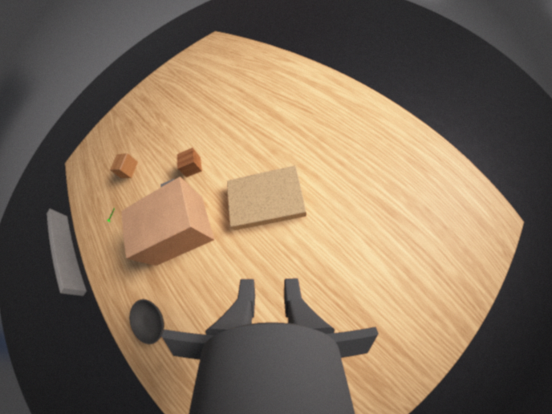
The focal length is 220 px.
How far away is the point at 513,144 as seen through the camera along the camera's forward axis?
1020 millimetres

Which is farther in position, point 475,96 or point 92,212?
point 475,96

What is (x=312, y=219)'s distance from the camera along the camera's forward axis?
35.5 cm

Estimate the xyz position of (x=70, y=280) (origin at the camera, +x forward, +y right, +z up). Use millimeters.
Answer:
(1047, -1495, -526)

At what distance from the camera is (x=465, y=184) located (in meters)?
0.326

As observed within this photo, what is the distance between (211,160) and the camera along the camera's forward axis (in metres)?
0.430

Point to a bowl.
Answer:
(146, 322)

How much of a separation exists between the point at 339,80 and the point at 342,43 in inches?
69.44

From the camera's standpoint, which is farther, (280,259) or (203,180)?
(203,180)

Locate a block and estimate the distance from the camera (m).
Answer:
[123, 165], 0.426 m

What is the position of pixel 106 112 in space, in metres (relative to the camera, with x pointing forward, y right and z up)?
(1.912, -2.001, 1.130)

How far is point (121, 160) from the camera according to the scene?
42.6 centimetres

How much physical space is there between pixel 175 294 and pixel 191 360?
124 mm

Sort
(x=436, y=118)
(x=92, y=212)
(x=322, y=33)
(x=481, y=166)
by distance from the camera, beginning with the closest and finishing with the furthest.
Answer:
(x=92, y=212)
(x=481, y=166)
(x=436, y=118)
(x=322, y=33)

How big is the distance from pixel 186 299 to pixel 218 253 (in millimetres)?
102

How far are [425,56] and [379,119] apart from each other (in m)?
2.094

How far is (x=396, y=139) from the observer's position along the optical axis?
384mm

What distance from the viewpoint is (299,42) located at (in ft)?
5.599

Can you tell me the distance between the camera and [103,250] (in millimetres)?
401

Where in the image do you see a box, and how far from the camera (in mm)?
(265, 198), 356 mm

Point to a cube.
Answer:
(188,162)
